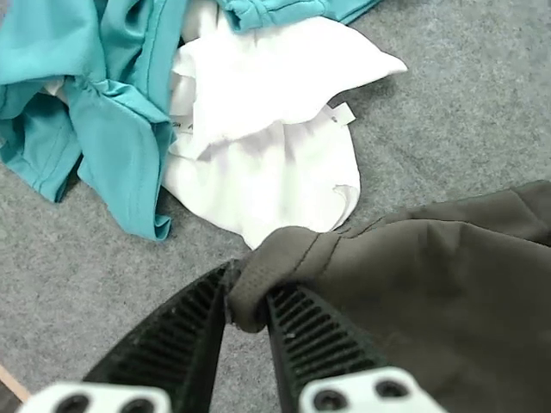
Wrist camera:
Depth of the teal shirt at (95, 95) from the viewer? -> ~0.230 m
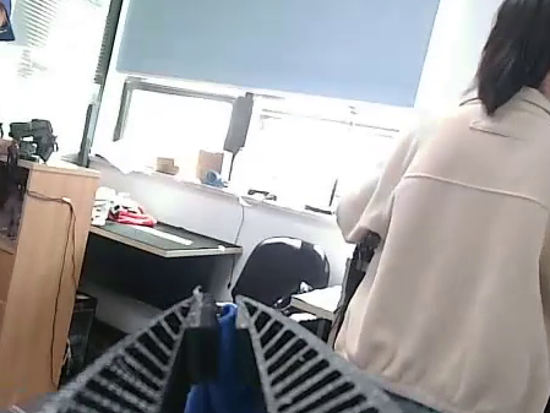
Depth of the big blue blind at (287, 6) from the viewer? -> ~2.598 m
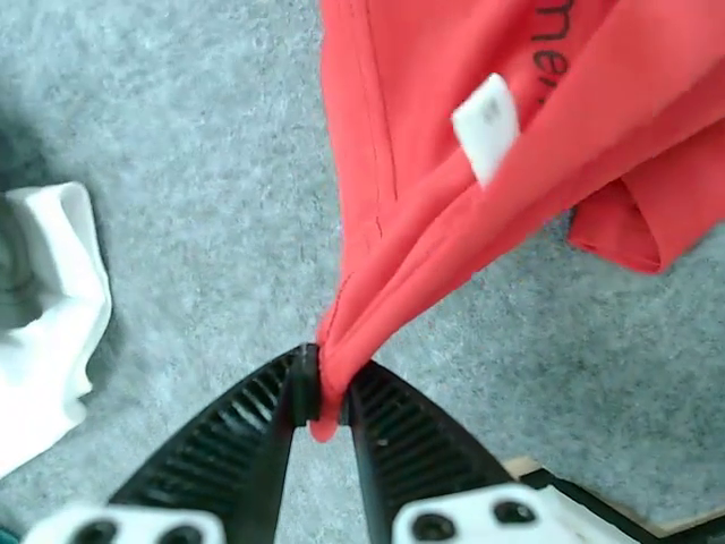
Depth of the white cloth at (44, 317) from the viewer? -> ~0.219 m
